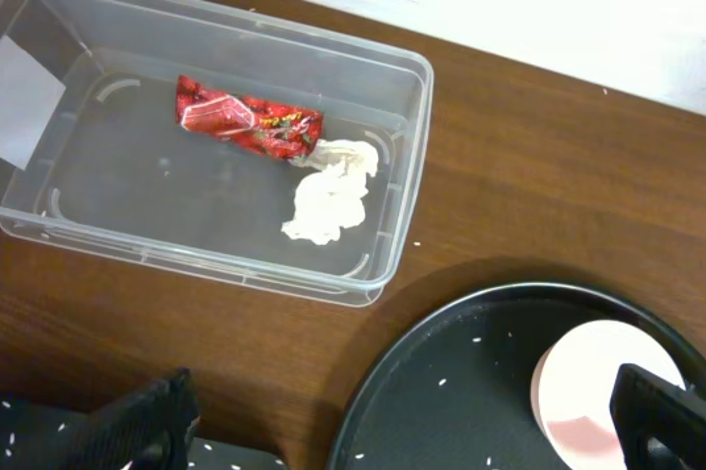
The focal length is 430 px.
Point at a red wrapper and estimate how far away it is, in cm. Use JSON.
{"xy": [273, 129], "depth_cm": 38.1}
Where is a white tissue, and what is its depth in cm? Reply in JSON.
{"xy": [332, 191], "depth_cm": 36.3}
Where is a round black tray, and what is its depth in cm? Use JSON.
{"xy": [437, 415], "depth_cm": 34.9}
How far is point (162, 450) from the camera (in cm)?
8.3
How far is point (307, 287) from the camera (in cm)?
36.9
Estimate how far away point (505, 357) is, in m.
0.369
